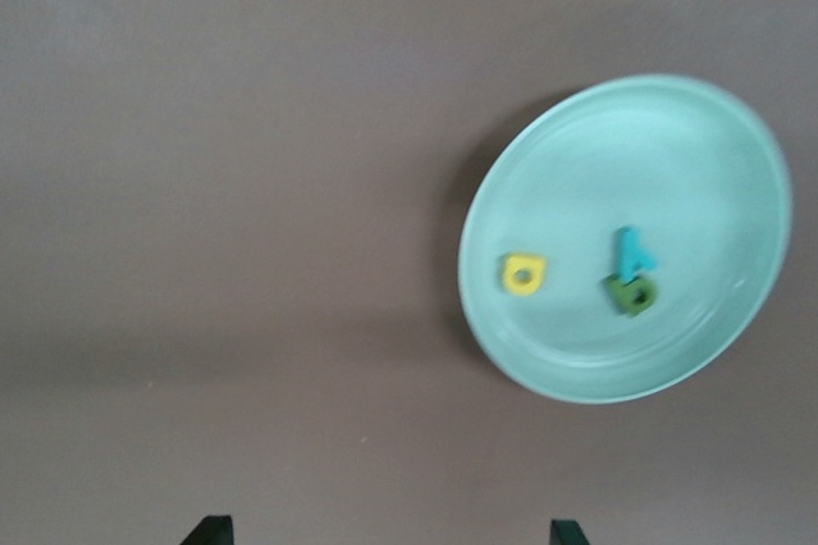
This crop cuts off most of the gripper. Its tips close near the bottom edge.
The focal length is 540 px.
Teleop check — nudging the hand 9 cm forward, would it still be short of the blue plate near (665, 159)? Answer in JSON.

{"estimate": true}

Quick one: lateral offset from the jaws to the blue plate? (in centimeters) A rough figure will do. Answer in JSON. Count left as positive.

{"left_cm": -15}

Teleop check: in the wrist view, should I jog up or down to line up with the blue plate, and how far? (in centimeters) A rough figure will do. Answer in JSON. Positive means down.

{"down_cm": -14}

